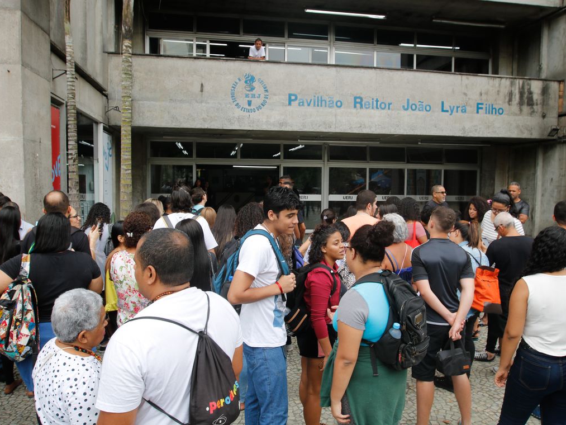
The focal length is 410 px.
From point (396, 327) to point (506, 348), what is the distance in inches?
40.4

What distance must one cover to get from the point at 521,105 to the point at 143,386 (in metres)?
13.5

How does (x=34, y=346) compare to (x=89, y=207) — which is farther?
(x=89, y=207)

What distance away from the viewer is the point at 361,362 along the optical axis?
234cm

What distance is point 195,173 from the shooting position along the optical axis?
12.4 m

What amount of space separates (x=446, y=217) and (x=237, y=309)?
1.85m

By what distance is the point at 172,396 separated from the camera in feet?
4.94

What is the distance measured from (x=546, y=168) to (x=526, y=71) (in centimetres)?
338

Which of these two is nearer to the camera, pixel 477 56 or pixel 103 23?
pixel 103 23

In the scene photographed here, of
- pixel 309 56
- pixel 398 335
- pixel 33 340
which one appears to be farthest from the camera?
pixel 309 56

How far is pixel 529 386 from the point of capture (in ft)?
8.53

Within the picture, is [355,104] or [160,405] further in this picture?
[355,104]

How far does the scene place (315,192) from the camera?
43.1ft

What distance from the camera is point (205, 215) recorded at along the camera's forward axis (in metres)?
5.33

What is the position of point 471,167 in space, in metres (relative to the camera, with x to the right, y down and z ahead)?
(6.66, -1.58, 14.44)

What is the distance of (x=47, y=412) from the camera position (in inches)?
76.8

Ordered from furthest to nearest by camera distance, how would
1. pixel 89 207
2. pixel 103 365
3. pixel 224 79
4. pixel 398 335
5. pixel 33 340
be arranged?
pixel 224 79
pixel 89 207
pixel 33 340
pixel 398 335
pixel 103 365

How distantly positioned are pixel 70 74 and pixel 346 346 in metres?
6.55

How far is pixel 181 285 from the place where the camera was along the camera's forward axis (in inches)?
65.4

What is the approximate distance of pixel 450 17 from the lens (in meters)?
12.9

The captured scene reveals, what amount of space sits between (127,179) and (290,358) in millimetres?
4491

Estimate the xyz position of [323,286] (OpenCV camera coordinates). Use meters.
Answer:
(0.30, 0.54, 3.05)

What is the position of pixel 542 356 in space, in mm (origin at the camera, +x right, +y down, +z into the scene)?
(1651, 914, 2592)
